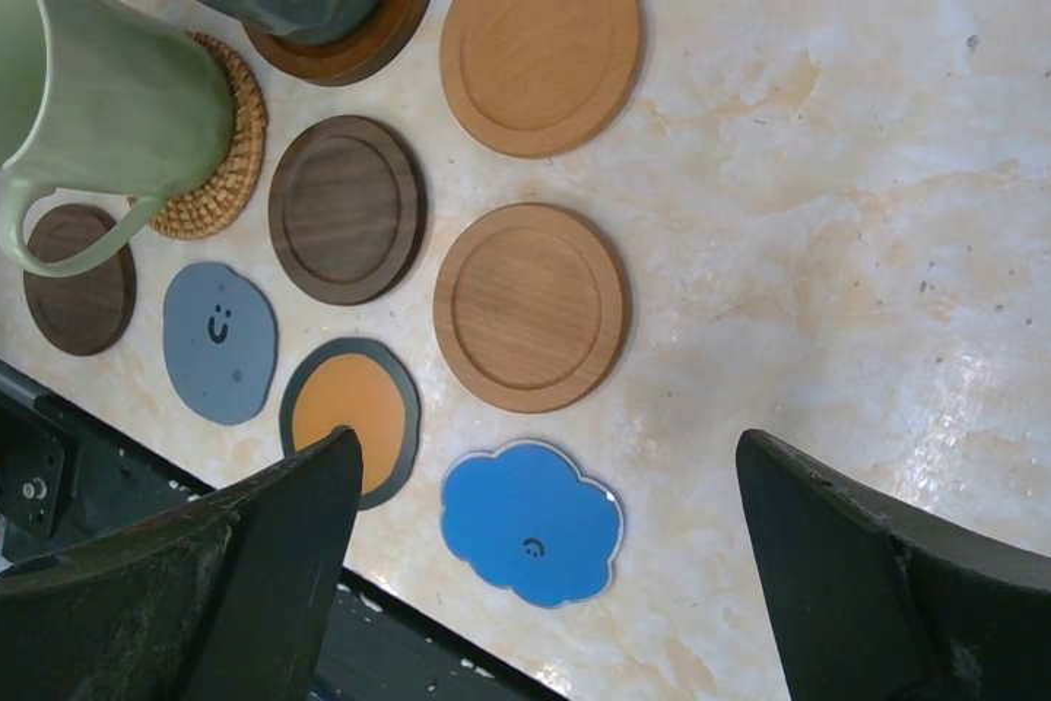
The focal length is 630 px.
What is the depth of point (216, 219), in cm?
33.0
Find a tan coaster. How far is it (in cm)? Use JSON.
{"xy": [202, 211], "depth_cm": 33.2}
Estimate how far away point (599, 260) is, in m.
0.257
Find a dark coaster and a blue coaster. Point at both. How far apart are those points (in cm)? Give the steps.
Dark coaster: at (348, 203), depth ≈ 30.0 cm
Blue coaster: at (532, 526), depth ≈ 28.4 cm
Gap in the image plane ≈ 17.3 cm
Depth gap = 30.0 - 28.4 = 1.6 cm
Straight-line distance = √(gap in the image plane² + depth gap²) = √(17.3² + 1.6²) = 17.4 cm
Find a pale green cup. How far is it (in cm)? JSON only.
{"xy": [89, 105], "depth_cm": 25.0}
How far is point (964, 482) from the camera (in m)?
0.225
